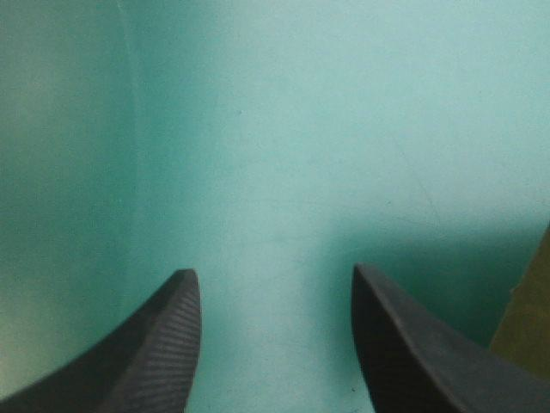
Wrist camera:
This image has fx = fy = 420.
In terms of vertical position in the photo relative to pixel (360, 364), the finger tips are further up.
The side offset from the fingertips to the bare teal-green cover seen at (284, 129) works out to 1 cm to the right.
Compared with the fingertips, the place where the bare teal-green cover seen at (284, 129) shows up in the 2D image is higher.
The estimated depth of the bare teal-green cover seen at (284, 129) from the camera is 35 cm.
